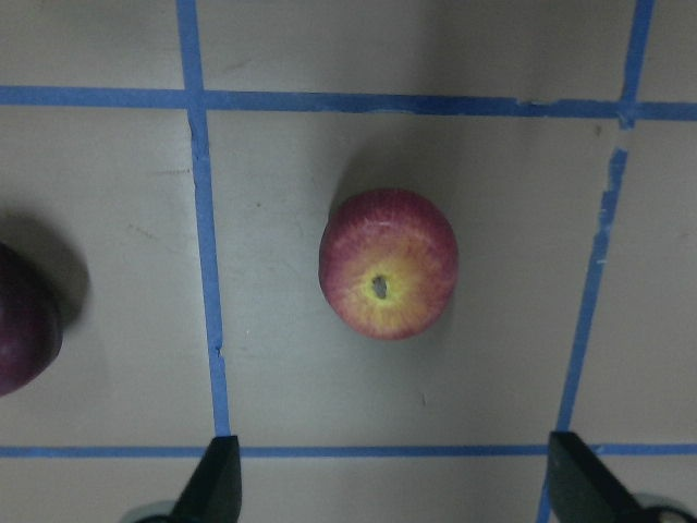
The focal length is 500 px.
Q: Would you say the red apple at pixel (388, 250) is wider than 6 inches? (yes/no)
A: no
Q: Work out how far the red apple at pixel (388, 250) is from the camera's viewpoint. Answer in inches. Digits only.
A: 9.6
